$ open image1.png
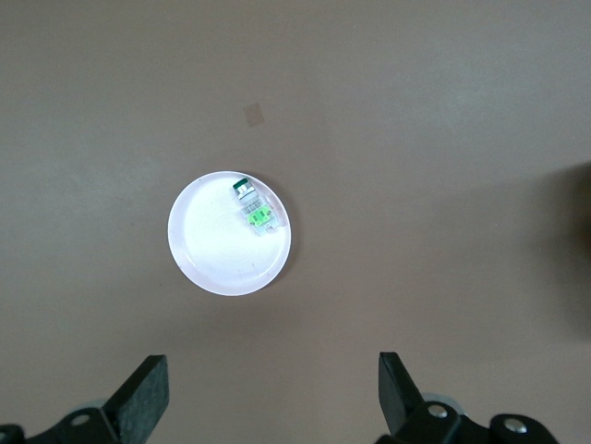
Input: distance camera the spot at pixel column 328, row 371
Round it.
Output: approximately 56 centimeters
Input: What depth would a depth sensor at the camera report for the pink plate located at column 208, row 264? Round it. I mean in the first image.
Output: approximately 55 centimeters
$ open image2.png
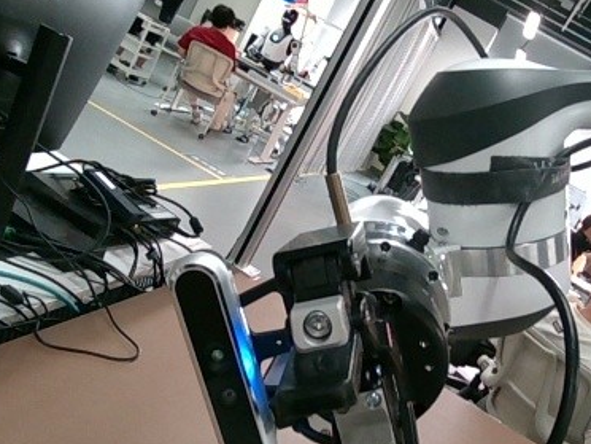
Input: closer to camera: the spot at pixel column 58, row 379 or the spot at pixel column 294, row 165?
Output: the spot at pixel column 58, row 379
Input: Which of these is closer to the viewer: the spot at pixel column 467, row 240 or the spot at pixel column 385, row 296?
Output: the spot at pixel column 385, row 296
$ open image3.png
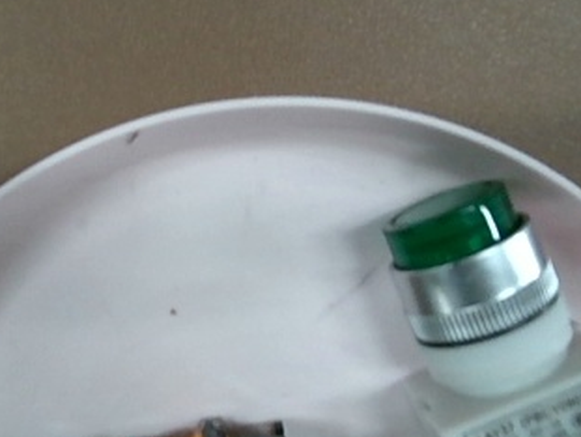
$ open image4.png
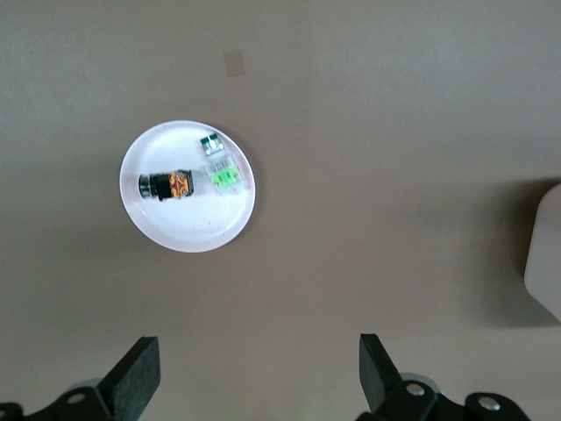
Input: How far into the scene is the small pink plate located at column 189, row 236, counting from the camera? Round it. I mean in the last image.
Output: approximately 50 centimeters
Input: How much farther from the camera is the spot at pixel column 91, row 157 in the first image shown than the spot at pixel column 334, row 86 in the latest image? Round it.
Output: 10 centimeters
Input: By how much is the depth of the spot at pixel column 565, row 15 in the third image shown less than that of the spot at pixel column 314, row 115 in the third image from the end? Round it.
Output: 115 centimeters
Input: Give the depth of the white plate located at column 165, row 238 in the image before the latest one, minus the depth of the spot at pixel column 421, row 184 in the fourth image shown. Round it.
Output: -35 centimeters
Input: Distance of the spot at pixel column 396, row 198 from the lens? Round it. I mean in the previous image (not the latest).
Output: approximately 15 centimeters
